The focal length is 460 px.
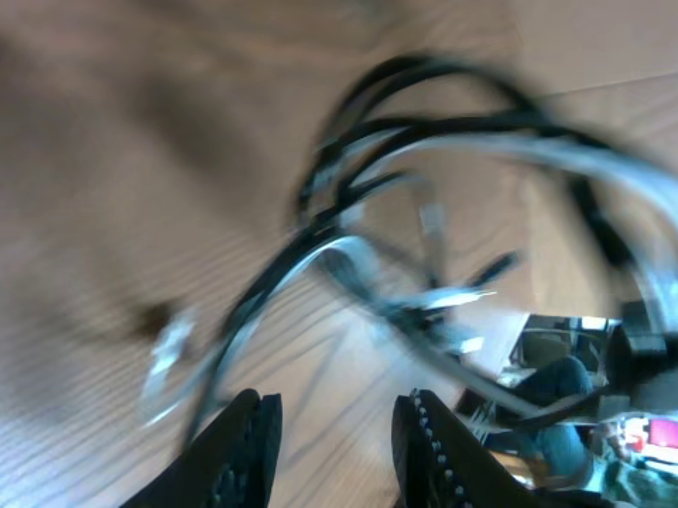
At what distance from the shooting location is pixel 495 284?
681mm

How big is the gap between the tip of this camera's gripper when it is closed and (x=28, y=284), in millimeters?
139

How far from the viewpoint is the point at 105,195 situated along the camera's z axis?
194mm

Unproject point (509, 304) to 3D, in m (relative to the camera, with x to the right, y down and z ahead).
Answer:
(0.281, 0.083, 0.756)

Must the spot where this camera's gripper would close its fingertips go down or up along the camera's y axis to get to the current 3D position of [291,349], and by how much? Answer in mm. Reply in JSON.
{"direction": "down", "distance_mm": 28}

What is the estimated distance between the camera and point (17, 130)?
6.54 inches

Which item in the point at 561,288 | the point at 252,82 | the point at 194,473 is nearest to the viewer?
the point at 194,473

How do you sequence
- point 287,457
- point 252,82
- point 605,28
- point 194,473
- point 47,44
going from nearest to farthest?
point 194,473
point 47,44
point 252,82
point 287,457
point 605,28

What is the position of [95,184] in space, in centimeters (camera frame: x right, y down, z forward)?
(-10.2, -2.9, 19.0)

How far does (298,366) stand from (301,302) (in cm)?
4.2

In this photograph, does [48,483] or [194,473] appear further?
[48,483]

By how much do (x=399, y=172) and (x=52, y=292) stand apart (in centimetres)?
30.9

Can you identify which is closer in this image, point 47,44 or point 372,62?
point 47,44

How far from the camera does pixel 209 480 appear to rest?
0.199 feet

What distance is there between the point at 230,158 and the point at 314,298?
0.11 meters

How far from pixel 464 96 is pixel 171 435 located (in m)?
0.50

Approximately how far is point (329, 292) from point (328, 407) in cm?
8.3

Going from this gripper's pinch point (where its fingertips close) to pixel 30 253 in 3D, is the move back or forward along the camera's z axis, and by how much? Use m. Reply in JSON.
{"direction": "forward", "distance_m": 0.075}

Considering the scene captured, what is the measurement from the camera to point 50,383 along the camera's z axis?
0.579 feet

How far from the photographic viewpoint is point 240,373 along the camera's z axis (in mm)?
260

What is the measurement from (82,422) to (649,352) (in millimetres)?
202

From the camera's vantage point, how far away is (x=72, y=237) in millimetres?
183

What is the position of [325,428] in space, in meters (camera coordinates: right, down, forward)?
(-0.010, 0.125, 0.329)

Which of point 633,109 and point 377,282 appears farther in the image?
point 633,109

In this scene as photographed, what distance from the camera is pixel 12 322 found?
0.17 metres

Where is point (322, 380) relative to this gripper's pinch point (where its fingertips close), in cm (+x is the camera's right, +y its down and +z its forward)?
(-1.0, 5.6, 23.1)

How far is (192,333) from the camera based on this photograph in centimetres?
23.3
